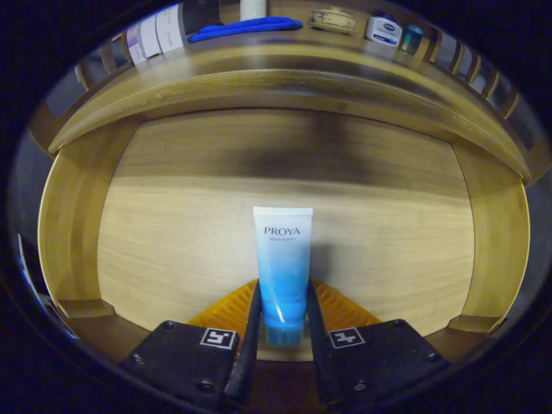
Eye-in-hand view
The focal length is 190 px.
The point at <362, 215> — depth in centimetres?
Answer:
15.0
distance from the point at <179, 289> to the point at <134, 179> in centimetres?
Answer:
14.8
How far is the point at <362, 215> located from the point at <291, 204> in centimetres?
Answer:
6.4
Determine the distance from the point at <206, 297> to the point at <137, 183>. In centimetres, please.
Answer:
15.8
How far away does the point at <291, 204> sit from the point where this was shot in centimetres?
Answer:
15.5
From where this photo was taken, how far away is the point at <179, 289> in centimetres?
Answer:
13.6
depth from camera for the point at <206, 297>
In centimetres, please.
Answer:
13.5
Give the depth of the point at <207, 180> relative to the camera. In centimetres, please.
Answer:
16.4
